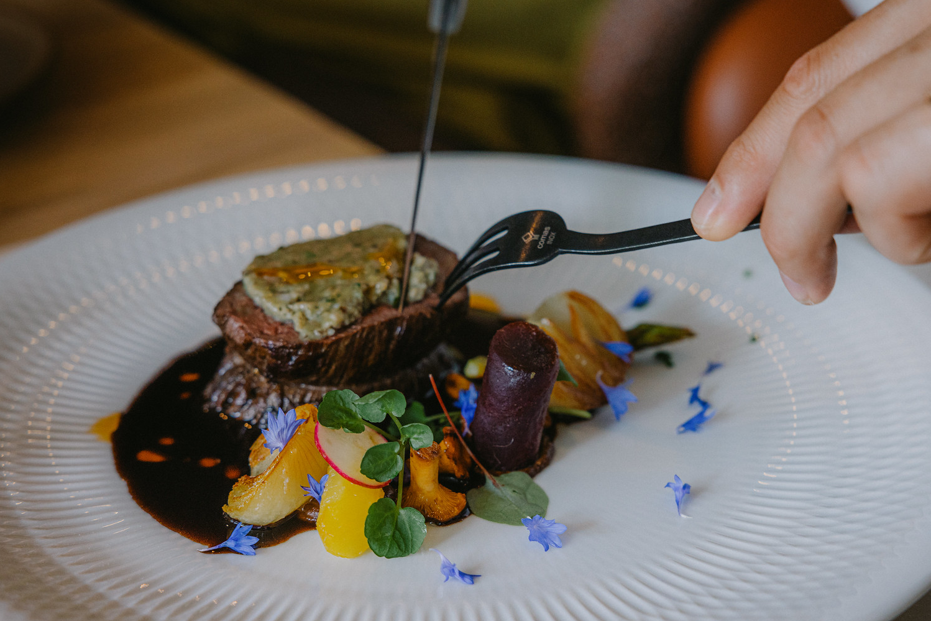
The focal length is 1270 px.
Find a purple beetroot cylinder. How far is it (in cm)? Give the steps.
Location: (514, 396)
Endpoints: (498, 470), (529, 324)
Size in pixels = sqrt((529 - 498)**2 + (470 - 324)**2) = 149 px
Actual size ~ 3.5 cm
Depth = focal length * actual size / size in pixels = 1270 * 3.5 / 149 = 29.8 cm
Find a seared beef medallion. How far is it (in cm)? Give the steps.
Location: (334, 356)
Endpoints: (209, 381), (464, 315)
Size in pixels = sqrt((464 - 209)**2 + (381 - 315)**2) = 263 px
Actual size ~ 7.0 cm
Depth = focal length * actual size / size in pixels = 1270 * 7.0 / 263 = 33.8 cm
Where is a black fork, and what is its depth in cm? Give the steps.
Location: (553, 240)
Endpoints: (457, 263), (759, 217)
Size in pixels = sqrt((759 - 457)**2 + (263 - 217)**2) = 305 px
Actual size ~ 7.7 cm
Depth = focal length * actual size / size in pixels = 1270 * 7.7 / 305 = 32.1 cm
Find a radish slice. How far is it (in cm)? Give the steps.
Location: (348, 452)
Endpoints: (315, 424), (386, 485)
Size in pixels = sqrt((386 - 315)**2 + (485 - 424)**2) = 94 px
Actual size ~ 2.2 cm
Depth = focal length * actual size / size in pixels = 1270 * 2.2 / 94 = 29.7 cm
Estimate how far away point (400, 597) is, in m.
0.270
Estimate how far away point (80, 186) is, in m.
0.439
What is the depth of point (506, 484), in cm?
30.1
